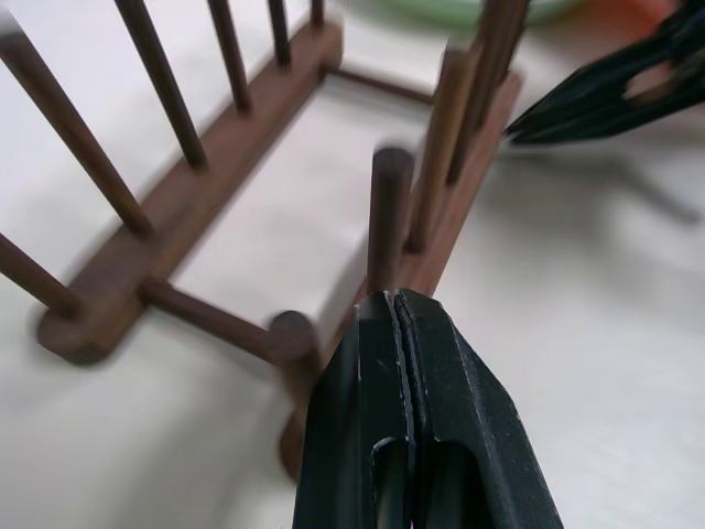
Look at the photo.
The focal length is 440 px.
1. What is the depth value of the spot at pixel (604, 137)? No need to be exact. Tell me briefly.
Approximately 19 cm.
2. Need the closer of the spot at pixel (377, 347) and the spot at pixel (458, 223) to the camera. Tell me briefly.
The spot at pixel (377, 347).
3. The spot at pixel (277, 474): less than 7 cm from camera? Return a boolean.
False
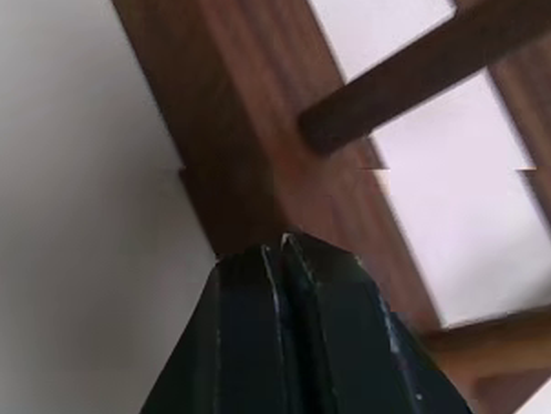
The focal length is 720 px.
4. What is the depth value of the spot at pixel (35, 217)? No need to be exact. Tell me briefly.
Approximately 10 cm.
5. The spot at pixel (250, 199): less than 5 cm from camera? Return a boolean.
False
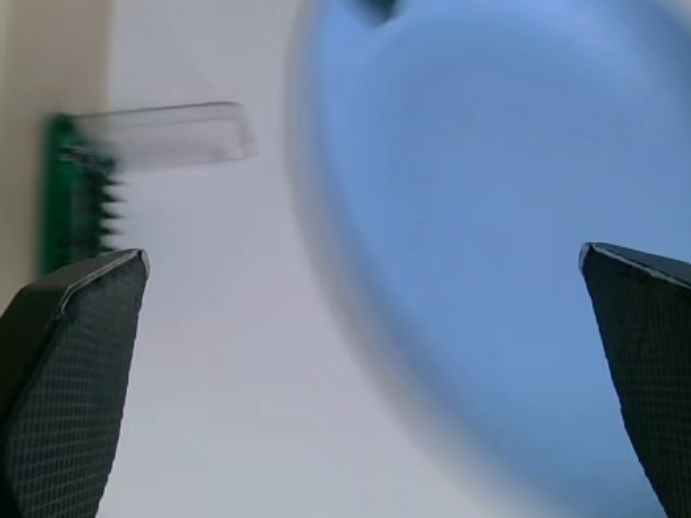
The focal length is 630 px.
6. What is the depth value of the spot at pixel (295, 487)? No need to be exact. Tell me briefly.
Approximately 56 cm.
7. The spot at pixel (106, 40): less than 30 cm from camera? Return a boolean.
False
